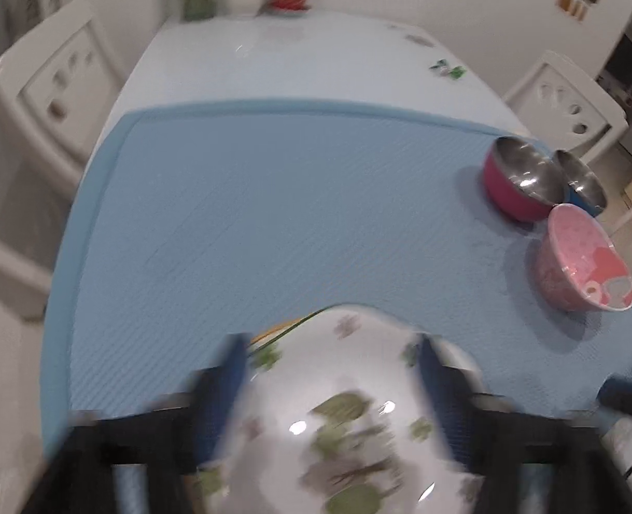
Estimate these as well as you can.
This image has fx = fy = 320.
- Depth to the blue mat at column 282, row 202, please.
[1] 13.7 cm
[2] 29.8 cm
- 2
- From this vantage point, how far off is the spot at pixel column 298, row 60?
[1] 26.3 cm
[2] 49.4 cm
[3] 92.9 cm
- 2
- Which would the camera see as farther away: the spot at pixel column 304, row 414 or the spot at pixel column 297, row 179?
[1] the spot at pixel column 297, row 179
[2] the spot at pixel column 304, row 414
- 1
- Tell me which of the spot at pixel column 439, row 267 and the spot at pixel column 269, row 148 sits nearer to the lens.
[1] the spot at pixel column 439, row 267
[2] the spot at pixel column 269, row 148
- 1
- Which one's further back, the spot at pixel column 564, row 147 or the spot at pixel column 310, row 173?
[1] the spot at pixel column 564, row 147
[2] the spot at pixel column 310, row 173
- 1
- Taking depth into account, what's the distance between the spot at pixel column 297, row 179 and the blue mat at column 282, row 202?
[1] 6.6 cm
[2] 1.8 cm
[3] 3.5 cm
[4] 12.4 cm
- 3
